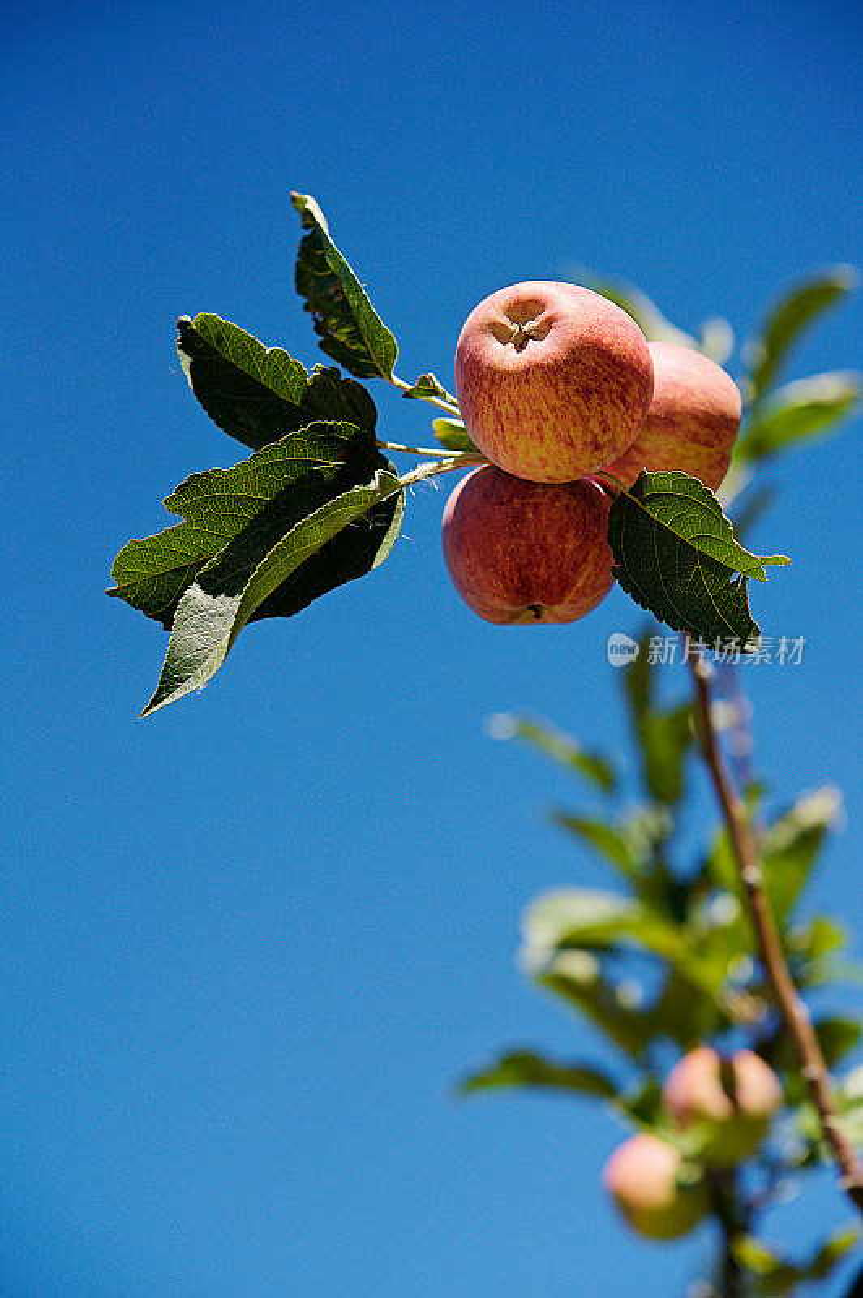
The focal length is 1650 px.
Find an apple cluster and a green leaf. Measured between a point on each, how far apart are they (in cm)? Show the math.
Apple cluster: at (560, 437), depth ≈ 55.3 cm
Green leaf: at (261, 544), depth ≈ 54.8 cm
Gap across the image ≈ 10.6 cm
Depth gap = 55.3 − 54.8 = 0.5 cm
Straight-line distance = √(gap across the image² + depth gap²) = √(10.6² + 0.5²) = 10.6 cm
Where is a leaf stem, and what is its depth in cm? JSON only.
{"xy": [442, 468], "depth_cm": 59.1}
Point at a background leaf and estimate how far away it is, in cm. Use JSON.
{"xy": [263, 385], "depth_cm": 58.3}
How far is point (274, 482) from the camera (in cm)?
55.3
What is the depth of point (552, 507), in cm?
59.8
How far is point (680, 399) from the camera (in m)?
0.60
